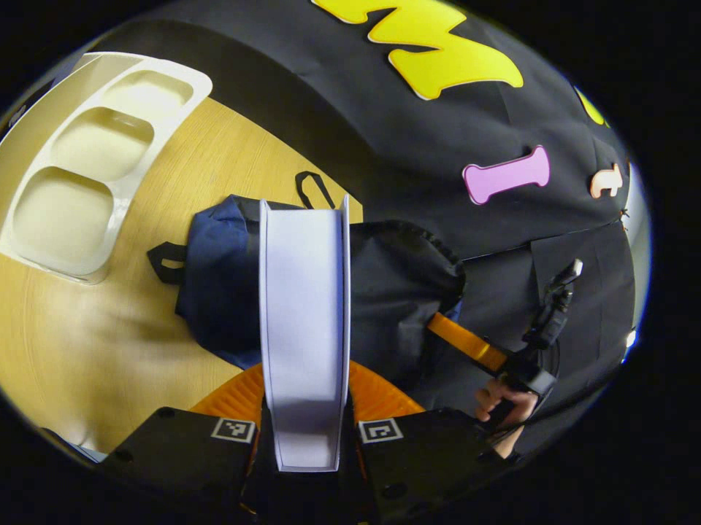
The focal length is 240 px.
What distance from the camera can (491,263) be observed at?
30.97 inches

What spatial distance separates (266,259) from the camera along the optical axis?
0.317ft

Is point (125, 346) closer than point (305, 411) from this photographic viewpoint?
No

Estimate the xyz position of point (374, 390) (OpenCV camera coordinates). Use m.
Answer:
(0.015, 0.072, 0.100)

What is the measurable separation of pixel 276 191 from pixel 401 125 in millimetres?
311

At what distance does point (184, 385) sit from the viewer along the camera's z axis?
8.90 inches

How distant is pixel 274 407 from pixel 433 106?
54.6 cm

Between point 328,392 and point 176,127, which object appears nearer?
point 328,392

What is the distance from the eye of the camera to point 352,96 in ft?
1.15

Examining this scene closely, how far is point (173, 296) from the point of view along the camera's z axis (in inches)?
9.52

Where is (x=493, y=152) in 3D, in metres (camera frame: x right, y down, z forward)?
(0.352, -0.292, 0.418)

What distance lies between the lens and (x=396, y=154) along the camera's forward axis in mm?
491

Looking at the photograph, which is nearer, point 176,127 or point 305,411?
point 305,411

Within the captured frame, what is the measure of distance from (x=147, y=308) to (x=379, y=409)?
291mm

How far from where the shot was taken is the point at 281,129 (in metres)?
0.43

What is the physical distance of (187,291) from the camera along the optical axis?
245mm

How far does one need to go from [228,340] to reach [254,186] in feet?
1.03
